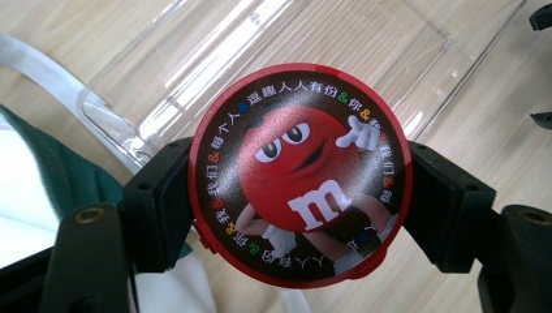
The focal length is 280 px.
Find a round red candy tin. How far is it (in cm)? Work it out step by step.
Location: (300, 179)
Edges: (300, 64), (300, 287)
Size in the image = 287 - 64 = 223 px
True size: about 6.5 cm
Distance from the camera = focal length * true size / size in the image = 280 * 6.5 / 223 = 8.2 cm
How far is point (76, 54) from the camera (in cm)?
23.0
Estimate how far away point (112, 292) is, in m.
0.047
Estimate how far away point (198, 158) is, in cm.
8.4
